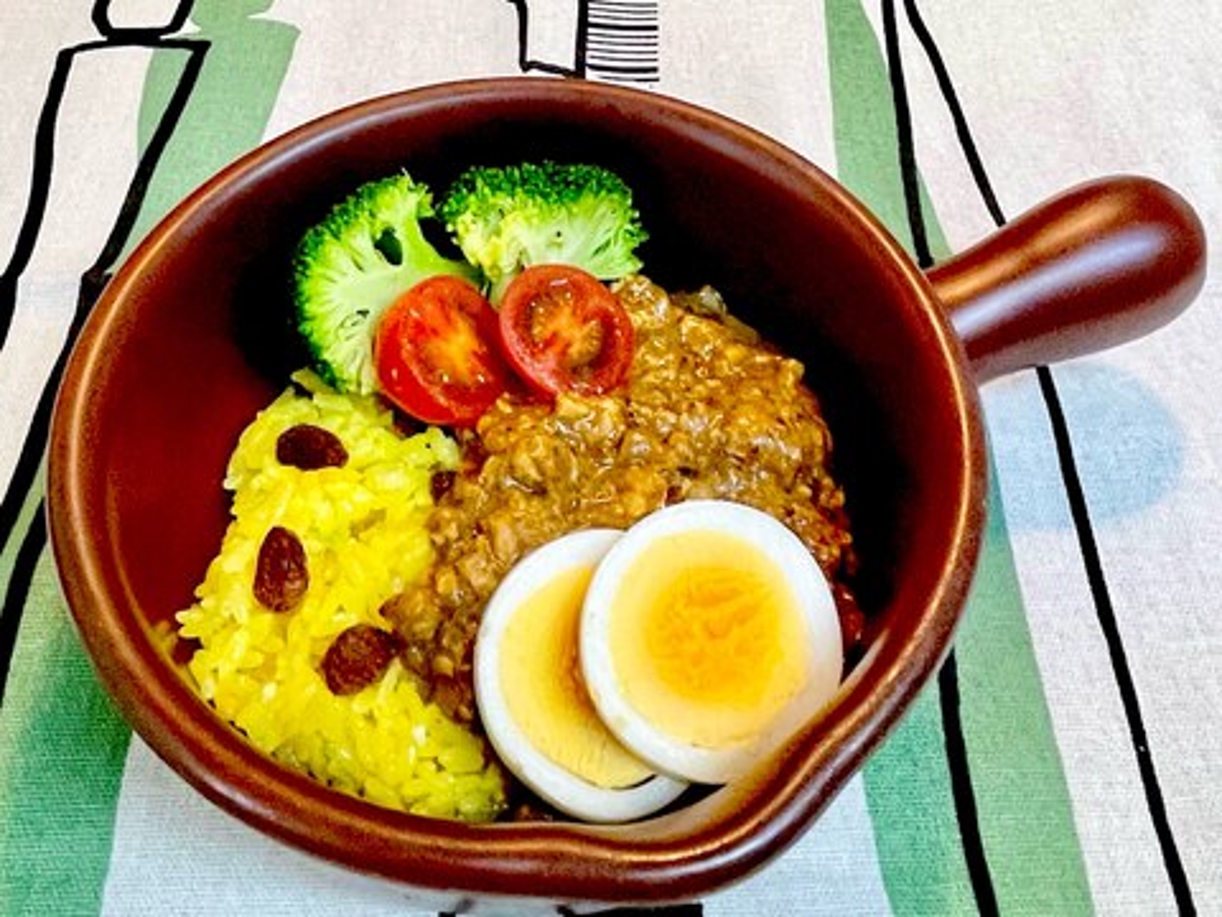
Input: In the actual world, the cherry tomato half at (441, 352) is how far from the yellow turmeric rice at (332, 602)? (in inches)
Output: about 1.9 inches
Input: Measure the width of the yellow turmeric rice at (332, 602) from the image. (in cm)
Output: about 4.1 centimeters
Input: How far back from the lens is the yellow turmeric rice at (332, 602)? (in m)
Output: about 0.333 meters
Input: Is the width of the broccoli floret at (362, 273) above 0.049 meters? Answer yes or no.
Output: no
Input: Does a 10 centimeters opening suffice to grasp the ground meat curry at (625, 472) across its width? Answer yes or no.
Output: yes
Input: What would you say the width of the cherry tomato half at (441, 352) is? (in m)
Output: about 0.025 meters
